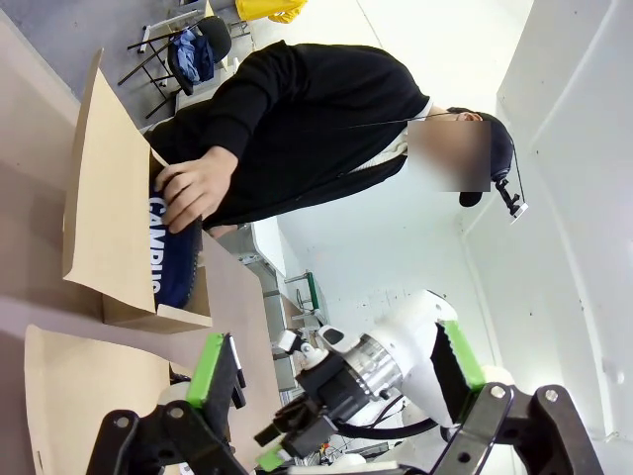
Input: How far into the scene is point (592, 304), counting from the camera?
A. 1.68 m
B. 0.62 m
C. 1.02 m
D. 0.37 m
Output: A
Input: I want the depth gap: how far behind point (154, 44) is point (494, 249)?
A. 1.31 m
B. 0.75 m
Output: B
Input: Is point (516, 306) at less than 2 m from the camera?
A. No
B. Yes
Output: A
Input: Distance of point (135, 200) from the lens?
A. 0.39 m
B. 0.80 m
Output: A
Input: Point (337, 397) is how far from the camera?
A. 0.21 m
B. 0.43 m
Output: B
